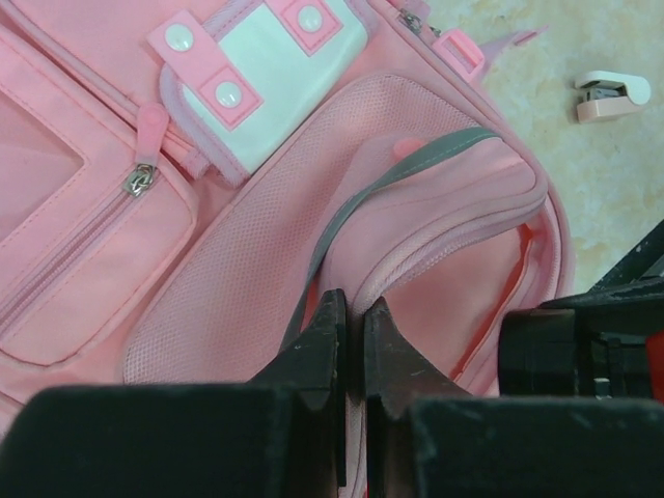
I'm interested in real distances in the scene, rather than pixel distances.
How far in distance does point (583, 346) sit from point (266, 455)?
0.130 meters

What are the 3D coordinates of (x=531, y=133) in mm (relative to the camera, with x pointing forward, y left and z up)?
(393, -180, 104)

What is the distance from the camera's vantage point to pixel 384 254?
133mm

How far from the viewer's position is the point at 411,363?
0.087m

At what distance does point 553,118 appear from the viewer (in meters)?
0.399

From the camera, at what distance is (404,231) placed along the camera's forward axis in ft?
0.454

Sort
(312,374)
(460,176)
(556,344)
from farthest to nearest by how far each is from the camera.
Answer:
(460,176)
(556,344)
(312,374)

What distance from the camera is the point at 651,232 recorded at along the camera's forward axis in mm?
418

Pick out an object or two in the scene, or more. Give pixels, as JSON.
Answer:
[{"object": "student bag", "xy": [44, 135]}]

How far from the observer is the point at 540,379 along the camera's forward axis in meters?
0.134

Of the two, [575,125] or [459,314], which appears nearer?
[459,314]

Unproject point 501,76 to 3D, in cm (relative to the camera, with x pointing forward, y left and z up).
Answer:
(38.9, -15.1, 15.4)

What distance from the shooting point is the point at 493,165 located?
0.158 metres

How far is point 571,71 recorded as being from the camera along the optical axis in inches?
15.93

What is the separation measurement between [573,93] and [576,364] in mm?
361

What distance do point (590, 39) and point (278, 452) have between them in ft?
1.643

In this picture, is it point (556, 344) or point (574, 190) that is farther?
point (574, 190)

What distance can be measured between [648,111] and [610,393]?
41.5cm
